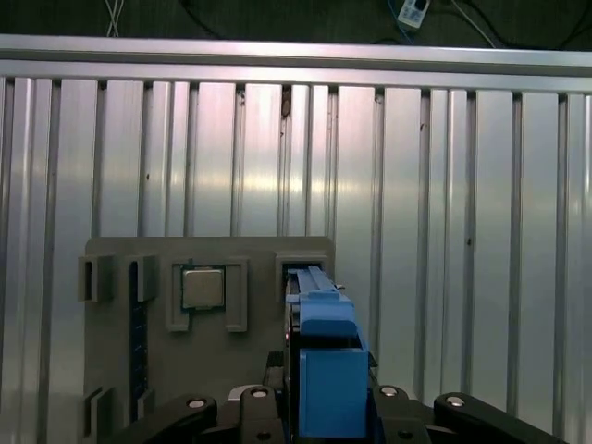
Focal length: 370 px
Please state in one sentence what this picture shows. The picture shows a black and blue gripper positioned over a grey fixture plate that rests on a grooved metal worktable.
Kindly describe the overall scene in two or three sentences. A grooved, silvery metal work surface fills most of the view, with a grey plate bearing raised holders at the lower left, one of which contains a square metallic piece. A black gripper with a blue part extends upward from the bottom edge and partly overlaps the plate. Beyond the far edge of the work surface, several cables are visible against a dark background.
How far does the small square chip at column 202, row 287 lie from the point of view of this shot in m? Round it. 0.29 m
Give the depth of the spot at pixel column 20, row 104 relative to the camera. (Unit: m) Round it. 0.32 m
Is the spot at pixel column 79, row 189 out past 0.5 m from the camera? No
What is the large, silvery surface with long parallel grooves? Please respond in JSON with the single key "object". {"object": "slotted metal worktable"}
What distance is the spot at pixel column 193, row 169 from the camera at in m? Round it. 0.32 m
